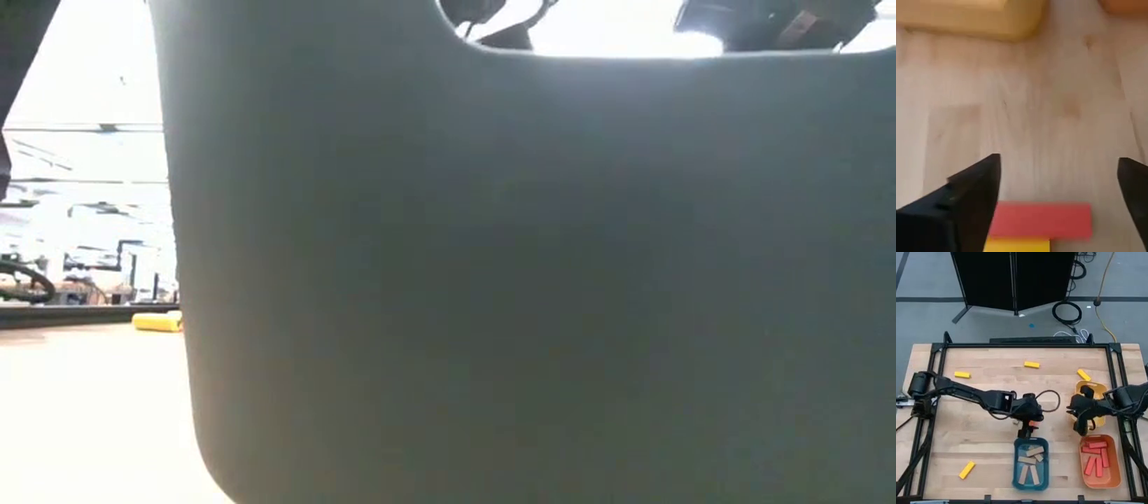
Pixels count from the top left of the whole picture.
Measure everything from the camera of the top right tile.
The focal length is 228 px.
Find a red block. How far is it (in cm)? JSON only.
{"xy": [1041, 220], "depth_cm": 16.7}
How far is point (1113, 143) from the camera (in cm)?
20.4
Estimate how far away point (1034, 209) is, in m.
0.17
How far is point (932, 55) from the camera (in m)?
0.24
